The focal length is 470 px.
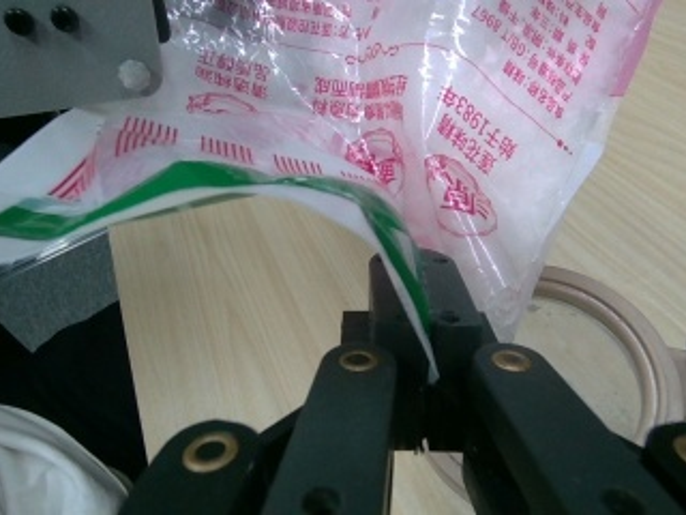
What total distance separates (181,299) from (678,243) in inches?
11.74

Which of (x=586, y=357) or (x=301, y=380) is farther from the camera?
(x=301, y=380)

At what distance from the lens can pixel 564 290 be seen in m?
0.149

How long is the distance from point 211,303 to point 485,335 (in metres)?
0.244

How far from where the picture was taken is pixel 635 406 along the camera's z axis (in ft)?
0.424

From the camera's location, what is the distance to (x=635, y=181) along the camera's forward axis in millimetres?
275

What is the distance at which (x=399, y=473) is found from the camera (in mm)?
214

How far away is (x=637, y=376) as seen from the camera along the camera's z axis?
133mm

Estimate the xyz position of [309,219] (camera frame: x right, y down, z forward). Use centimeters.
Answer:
(-2.2, -2.6, 32.2)

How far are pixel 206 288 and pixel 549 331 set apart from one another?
221mm

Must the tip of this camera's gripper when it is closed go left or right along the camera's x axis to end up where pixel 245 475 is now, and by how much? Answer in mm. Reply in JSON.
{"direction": "left", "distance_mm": 26}

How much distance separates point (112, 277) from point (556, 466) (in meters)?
1.350

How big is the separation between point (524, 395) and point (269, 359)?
0.218m

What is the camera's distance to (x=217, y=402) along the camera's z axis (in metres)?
0.259

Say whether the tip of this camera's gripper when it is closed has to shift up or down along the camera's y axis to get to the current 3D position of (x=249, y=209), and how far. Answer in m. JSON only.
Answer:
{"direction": "up", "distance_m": 0.042}

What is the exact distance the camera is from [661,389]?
125mm

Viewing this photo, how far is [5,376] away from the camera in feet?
1.305

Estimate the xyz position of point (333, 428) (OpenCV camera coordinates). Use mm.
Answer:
(-1, 21, 58)

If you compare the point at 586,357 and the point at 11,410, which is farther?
the point at 11,410

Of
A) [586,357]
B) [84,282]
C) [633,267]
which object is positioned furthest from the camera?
[84,282]

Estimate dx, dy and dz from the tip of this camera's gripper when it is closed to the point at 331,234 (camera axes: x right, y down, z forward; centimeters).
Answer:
(-2.2, -2.1, 19.8)

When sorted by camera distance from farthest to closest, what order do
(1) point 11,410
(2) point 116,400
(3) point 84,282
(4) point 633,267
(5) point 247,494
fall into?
(3) point 84,282 → (2) point 116,400 → (1) point 11,410 → (4) point 633,267 → (5) point 247,494

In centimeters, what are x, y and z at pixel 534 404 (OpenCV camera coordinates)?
(2.6, 2.0, 6.1)

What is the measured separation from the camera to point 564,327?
0.153 metres

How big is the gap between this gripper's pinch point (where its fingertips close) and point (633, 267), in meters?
0.195

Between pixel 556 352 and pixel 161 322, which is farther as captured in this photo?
pixel 161 322

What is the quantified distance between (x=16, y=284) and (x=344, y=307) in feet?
4.563
